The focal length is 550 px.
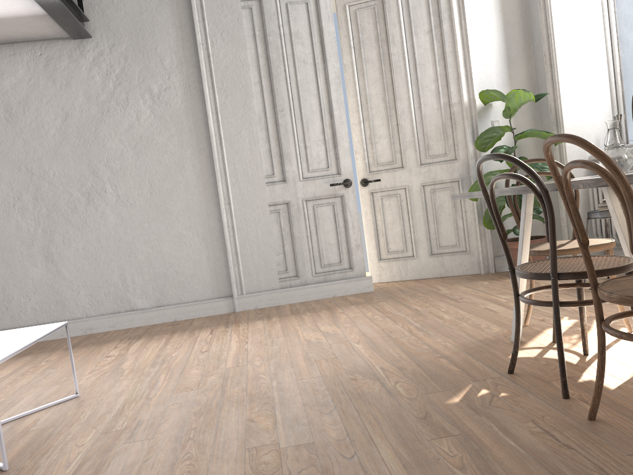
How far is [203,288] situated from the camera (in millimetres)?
4763

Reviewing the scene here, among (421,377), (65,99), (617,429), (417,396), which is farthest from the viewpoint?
(65,99)

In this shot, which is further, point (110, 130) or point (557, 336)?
point (110, 130)

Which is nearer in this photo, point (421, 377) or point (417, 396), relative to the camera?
point (417, 396)

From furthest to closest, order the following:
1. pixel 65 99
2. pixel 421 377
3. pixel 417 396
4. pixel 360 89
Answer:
pixel 360 89 > pixel 65 99 > pixel 421 377 > pixel 417 396

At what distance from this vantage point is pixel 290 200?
4.84m

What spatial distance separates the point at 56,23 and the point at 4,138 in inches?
41.7

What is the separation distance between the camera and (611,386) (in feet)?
6.69

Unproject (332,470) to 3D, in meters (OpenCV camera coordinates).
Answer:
(0.05, 0.70, 1.67)

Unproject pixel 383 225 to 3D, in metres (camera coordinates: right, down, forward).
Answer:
(0.65, -0.16, 5.29)

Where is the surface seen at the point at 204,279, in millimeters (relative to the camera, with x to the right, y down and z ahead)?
(-969, 327, 4762)

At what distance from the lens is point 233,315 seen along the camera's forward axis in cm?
460

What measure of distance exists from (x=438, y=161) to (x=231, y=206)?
1.95m

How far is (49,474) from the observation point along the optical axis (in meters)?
1.92

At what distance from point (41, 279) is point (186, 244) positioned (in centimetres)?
123

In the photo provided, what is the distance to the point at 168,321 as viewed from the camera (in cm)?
471

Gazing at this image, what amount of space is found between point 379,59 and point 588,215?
241 centimetres

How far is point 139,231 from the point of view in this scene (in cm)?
468

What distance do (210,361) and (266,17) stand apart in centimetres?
307

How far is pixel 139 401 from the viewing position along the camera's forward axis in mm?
2621

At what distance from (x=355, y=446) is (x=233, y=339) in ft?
6.51

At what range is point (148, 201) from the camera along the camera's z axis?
4.67 m

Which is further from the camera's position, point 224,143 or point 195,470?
point 224,143
